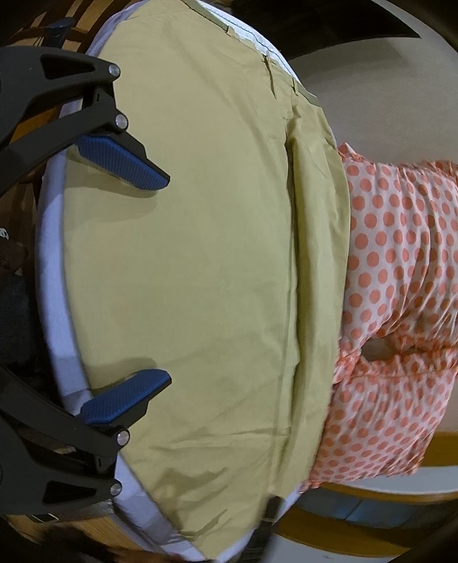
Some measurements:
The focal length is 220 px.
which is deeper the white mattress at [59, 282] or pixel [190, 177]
pixel [190, 177]
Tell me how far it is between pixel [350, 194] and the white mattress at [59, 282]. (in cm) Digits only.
43.2
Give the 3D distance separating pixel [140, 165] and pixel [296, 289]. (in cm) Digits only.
19.7
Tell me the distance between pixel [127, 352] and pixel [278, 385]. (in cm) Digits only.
17.3
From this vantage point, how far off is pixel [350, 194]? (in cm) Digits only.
33.4
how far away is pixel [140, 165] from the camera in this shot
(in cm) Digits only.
8.2
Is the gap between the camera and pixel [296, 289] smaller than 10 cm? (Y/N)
N.
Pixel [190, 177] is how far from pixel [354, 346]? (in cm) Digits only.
44.0
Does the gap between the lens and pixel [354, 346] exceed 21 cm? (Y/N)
Y.
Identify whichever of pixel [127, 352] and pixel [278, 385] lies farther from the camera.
pixel [278, 385]
